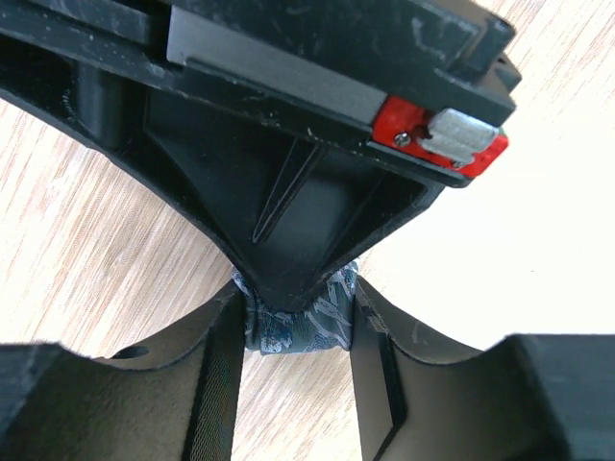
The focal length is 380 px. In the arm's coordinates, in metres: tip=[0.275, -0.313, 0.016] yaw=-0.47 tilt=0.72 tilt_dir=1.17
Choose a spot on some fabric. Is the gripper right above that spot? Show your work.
Fabric: at (323, 327)
Going straight down, the gripper lands at: (299, 278)
Error right in the image ≈ 0.009 m
Error up in the image ≈ -0.012 m
Image right, in the arm's axes = (cos(yaw), sin(yaw)) = (cos(-0.47), sin(-0.47)) = (0.892, -0.453)
Image up, in the arm's axes = (-sin(yaw), cos(yaw)) = (0.453, 0.892)
Move = error right * image right + error up * image up = 0.009 * (0.892, -0.453) + (-0.012) * (0.453, 0.892) = (0.003, -0.015) m
Target = tip + move = (0.275, -0.313) + (0.003, -0.015) = (0.278, -0.328) m
Length of the move = sqrt(0.003^2 + (-0.015)^2) = 0.015 m
Lined up (within 0.02 m)? 0.015 < 0.02, so yes
